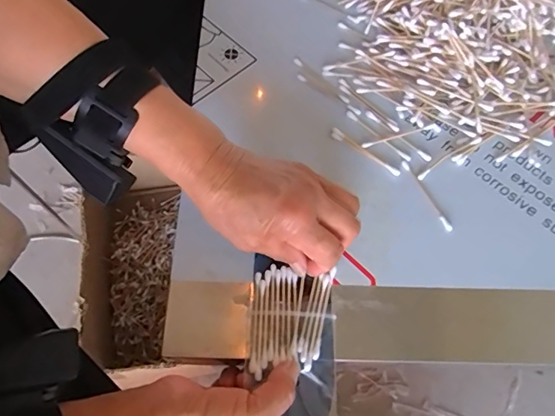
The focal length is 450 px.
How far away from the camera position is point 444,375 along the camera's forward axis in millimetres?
759

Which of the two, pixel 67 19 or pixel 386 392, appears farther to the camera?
pixel 386 392

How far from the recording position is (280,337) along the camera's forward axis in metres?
0.335

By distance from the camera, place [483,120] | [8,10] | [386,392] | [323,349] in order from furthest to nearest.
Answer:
1. [386,392]
2. [483,120]
3. [323,349]
4. [8,10]

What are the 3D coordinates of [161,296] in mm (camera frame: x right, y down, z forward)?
(-193, 147, 754)

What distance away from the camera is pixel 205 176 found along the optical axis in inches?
12.14

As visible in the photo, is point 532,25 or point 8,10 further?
point 532,25

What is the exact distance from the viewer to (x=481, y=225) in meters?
0.381

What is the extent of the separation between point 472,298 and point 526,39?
10.60 inches

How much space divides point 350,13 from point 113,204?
576mm

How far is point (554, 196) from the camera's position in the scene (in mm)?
395

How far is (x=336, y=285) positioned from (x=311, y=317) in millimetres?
34

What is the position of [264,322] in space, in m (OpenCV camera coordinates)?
(-0.010, 0.086, 0.341)

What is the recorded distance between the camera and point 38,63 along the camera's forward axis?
280 mm

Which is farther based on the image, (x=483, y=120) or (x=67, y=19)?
(x=483, y=120)

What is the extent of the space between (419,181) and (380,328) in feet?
0.443

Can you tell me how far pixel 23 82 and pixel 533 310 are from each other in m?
0.394

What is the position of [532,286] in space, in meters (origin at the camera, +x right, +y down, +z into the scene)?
(0.201, 0.062, 0.358)

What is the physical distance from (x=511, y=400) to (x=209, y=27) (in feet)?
2.408

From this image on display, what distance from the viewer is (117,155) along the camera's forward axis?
32.7 cm

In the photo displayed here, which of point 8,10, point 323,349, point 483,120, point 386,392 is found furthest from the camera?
point 386,392

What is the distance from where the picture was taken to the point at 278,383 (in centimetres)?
30.0

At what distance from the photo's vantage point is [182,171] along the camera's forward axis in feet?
1.023
